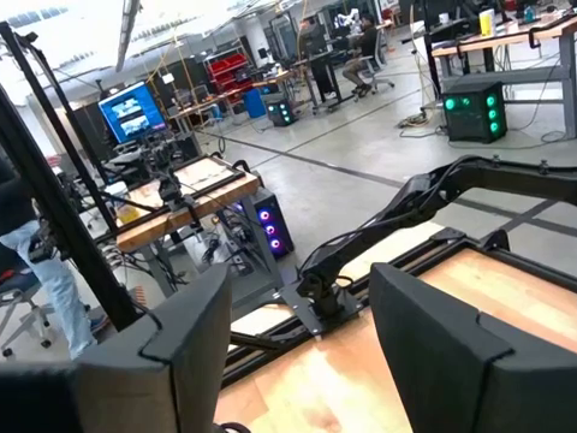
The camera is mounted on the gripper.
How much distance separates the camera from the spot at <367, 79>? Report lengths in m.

6.302 m

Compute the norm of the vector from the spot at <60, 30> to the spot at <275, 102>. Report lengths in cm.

314.0 cm

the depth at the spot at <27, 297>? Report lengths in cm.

294.5 cm

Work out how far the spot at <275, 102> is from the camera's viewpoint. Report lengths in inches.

248.6 in

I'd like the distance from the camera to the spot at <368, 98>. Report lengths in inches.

256.0 in

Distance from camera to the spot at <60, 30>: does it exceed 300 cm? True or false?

true

